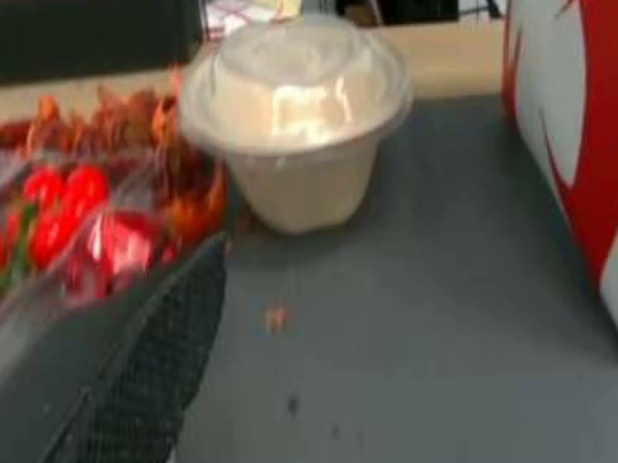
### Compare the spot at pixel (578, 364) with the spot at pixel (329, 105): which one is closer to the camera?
The spot at pixel (578, 364).

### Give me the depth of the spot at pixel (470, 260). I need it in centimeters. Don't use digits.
Thirty-five centimetres.

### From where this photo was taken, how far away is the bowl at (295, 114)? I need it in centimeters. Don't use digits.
Thirty-six centimetres.

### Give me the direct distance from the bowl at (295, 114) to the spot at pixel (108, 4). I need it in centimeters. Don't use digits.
Forty-five centimetres.

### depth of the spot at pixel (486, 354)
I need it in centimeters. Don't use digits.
Twenty-nine centimetres.

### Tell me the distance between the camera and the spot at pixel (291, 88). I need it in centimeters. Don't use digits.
Thirty-seven centimetres.

